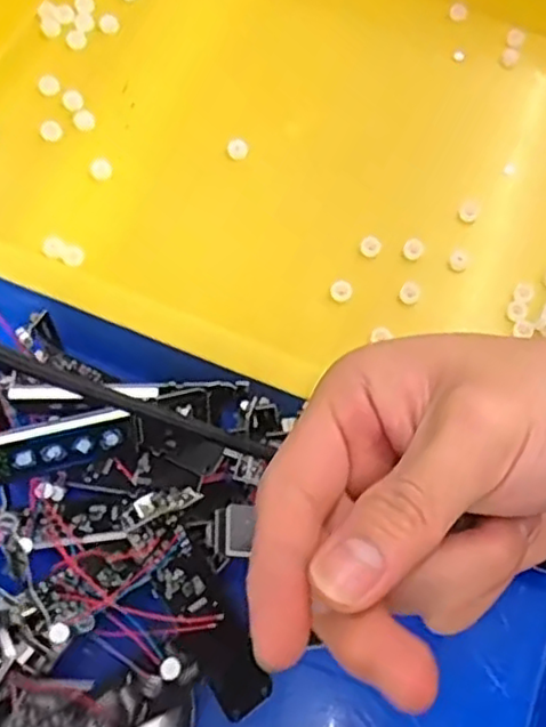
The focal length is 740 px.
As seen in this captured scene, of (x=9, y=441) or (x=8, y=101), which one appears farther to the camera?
(x=8, y=101)

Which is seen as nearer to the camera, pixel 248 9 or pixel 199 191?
pixel 199 191

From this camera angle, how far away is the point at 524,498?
0.18 meters

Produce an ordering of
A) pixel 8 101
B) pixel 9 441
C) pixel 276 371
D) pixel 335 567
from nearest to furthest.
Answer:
1. pixel 335 567
2. pixel 9 441
3. pixel 276 371
4. pixel 8 101

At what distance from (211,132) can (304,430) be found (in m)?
0.21

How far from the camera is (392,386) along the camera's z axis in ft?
0.63

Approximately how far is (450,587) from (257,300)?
0.548 feet

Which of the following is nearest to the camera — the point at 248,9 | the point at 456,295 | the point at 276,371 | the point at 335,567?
the point at 335,567

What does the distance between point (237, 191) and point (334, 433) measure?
178mm

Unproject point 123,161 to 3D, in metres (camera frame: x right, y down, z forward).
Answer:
(-0.065, -0.090, 0.346)

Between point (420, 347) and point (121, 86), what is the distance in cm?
23.2

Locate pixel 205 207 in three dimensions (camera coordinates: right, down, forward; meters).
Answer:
(-0.028, -0.069, 0.336)

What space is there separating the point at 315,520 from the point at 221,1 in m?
0.31

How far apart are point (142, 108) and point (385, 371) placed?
0.22m

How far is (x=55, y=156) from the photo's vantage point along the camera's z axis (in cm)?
34.8

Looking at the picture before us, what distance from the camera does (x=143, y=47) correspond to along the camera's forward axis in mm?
373

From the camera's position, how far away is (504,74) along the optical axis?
0.36 metres

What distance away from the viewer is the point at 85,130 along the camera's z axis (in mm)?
352

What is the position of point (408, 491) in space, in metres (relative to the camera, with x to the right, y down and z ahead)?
(0.032, 0.030, 0.172)

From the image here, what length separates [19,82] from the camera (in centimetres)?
36.3

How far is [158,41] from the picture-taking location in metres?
0.38

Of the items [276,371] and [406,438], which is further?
[276,371]

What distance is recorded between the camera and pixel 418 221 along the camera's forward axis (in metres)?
0.33
